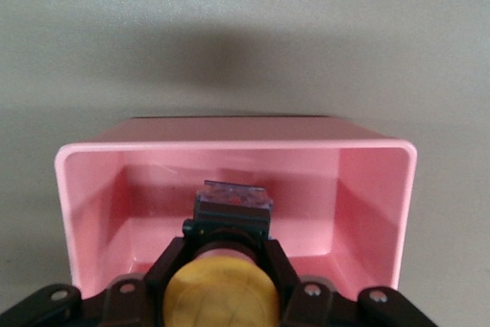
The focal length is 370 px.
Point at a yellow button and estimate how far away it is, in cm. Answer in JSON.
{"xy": [222, 300], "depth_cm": 11.9}
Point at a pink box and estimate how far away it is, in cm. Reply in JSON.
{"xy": [337, 178], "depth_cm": 23.4}
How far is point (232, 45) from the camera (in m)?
0.208
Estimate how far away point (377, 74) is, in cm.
22.2
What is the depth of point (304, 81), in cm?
21.8
